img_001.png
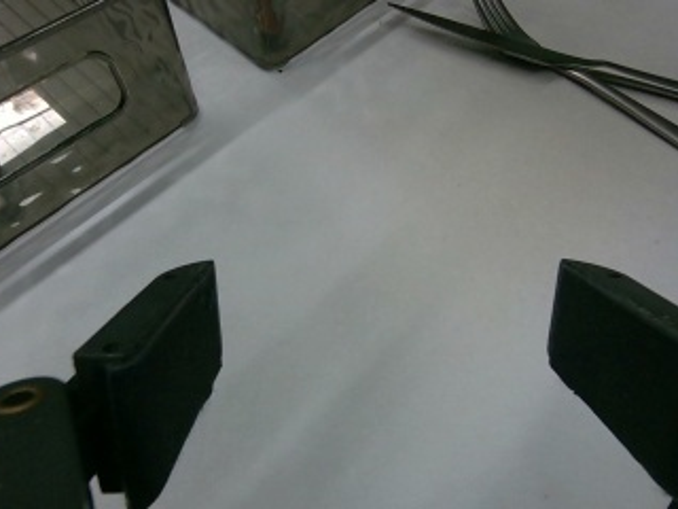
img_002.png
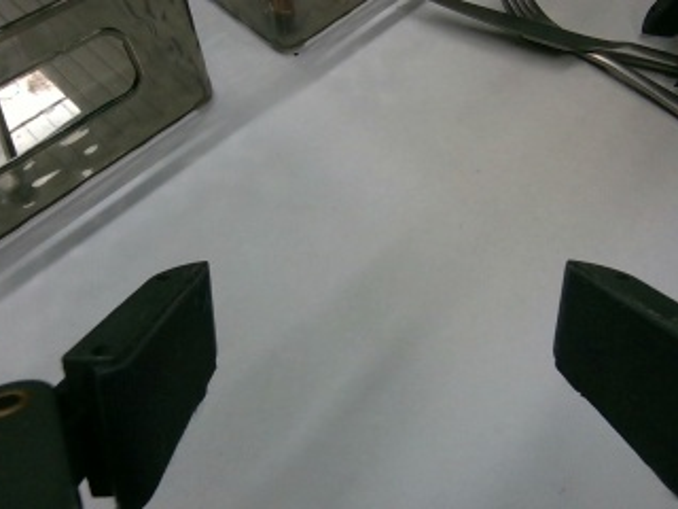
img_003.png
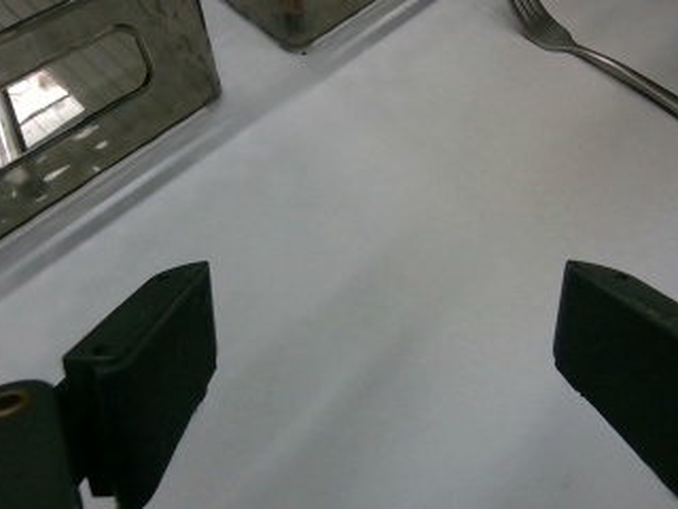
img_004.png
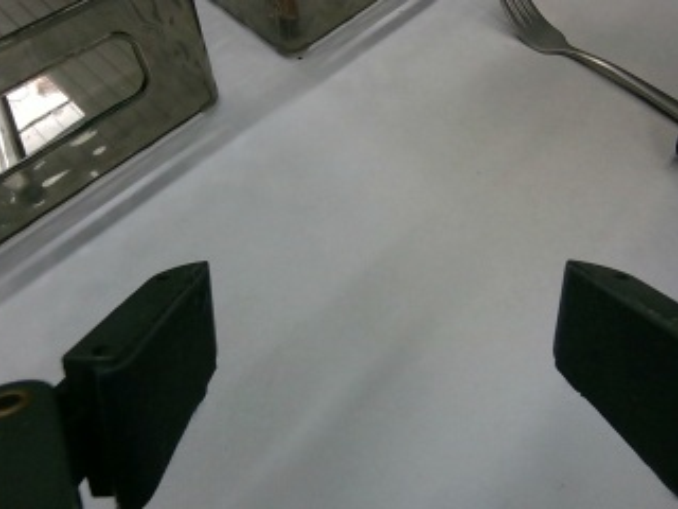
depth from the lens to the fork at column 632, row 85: 0.245 meters.
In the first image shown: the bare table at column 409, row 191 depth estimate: 0.223 meters.
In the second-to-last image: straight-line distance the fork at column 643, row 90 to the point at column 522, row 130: 0.075 meters.
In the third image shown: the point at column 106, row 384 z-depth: 0.061 meters.
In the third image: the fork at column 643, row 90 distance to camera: 0.242 meters.
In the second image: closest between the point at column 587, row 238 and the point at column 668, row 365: The point at column 668, row 365.
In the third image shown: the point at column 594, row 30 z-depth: 0.265 meters.
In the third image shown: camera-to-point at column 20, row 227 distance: 0.203 meters.
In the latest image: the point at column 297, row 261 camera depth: 0.202 meters.
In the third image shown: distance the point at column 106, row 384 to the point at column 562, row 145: 0.233 meters.
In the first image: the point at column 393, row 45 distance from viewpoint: 0.267 meters.
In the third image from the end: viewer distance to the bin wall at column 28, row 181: 0.190 meters.
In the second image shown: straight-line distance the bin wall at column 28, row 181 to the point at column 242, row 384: 0.121 meters.
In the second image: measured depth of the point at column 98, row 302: 0.190 meters.
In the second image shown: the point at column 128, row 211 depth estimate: 0.208 meters.
